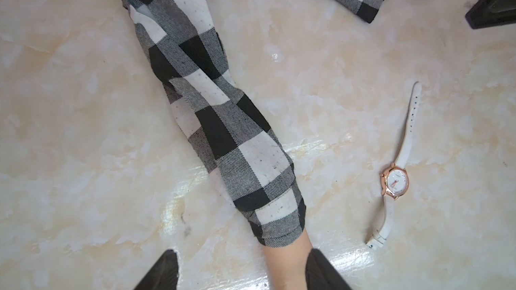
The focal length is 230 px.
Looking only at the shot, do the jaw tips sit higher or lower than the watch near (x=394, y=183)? lower
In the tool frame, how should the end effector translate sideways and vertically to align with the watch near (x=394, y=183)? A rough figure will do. right 17 cm; down 8 cm
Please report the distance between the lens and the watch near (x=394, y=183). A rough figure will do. around 26 cm
